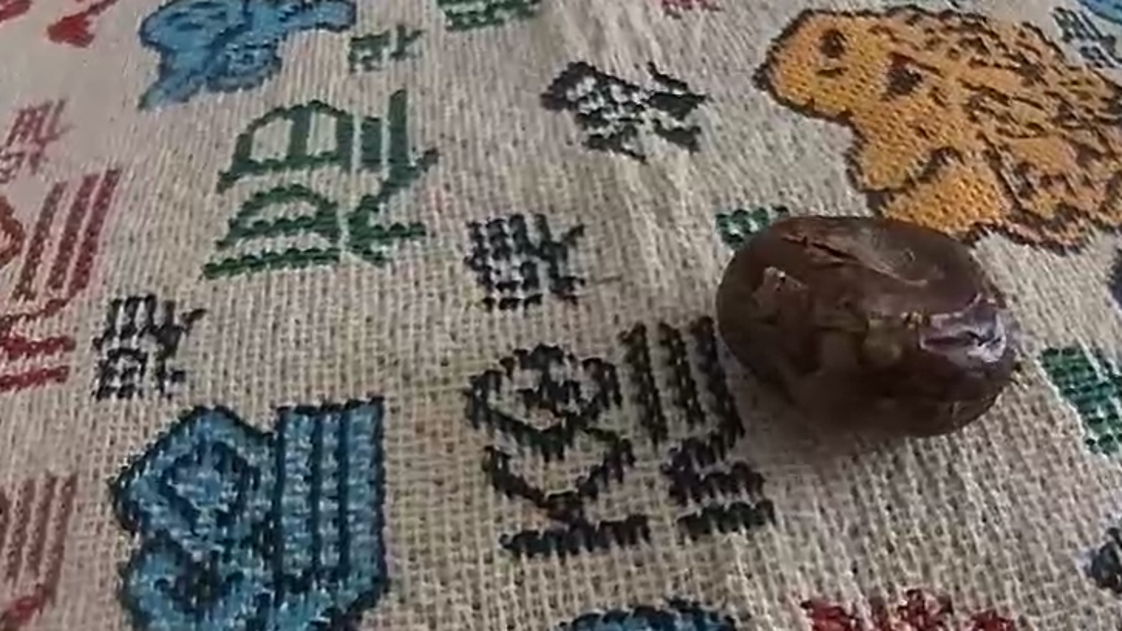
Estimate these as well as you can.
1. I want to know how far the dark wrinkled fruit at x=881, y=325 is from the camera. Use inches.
Maybe 4.7 in.
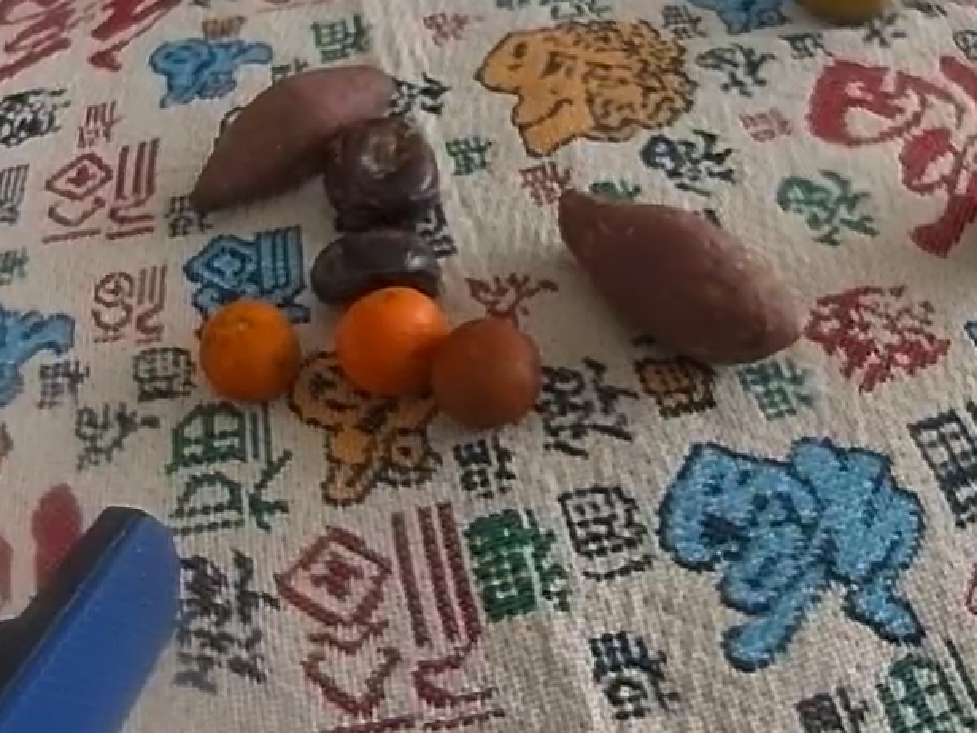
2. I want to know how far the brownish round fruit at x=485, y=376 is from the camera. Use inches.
Maybe 10.9 in.
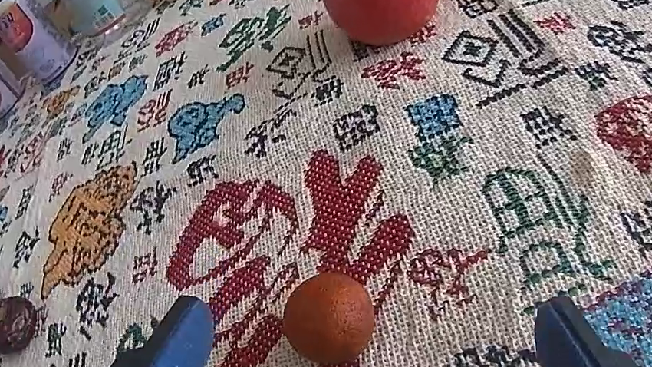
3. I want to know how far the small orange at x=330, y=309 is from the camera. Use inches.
Maybe 5.9 in.
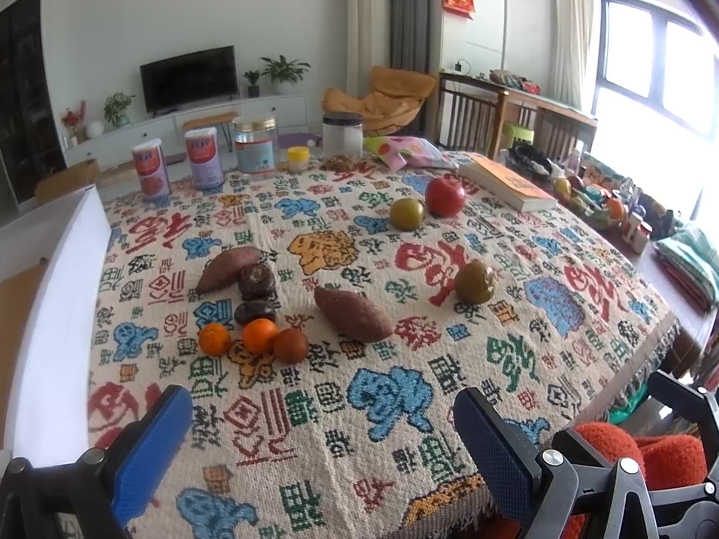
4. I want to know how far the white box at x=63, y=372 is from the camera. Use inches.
Maybe 8.5 in.
